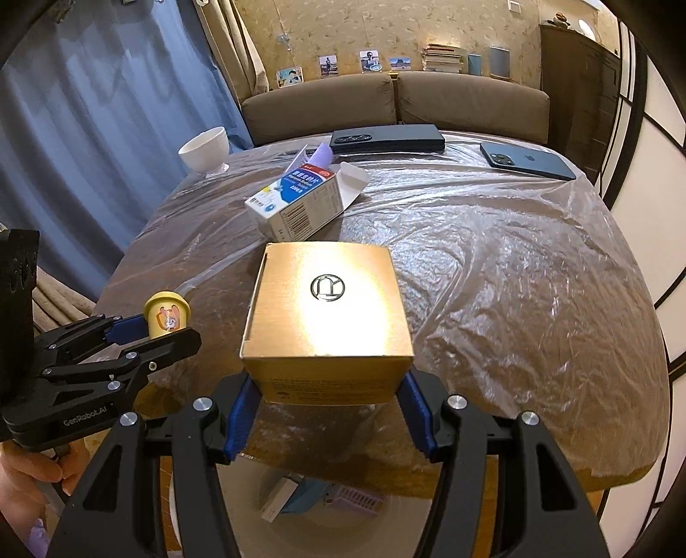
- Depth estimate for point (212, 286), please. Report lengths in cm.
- 23.8 cm.
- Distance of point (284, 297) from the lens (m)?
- 0.094 m.
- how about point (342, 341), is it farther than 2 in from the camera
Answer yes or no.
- Yes.
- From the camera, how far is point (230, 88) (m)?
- 1.217 m.
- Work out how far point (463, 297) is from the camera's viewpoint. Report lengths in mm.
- 179 mm.
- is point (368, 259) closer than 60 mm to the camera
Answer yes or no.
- No.
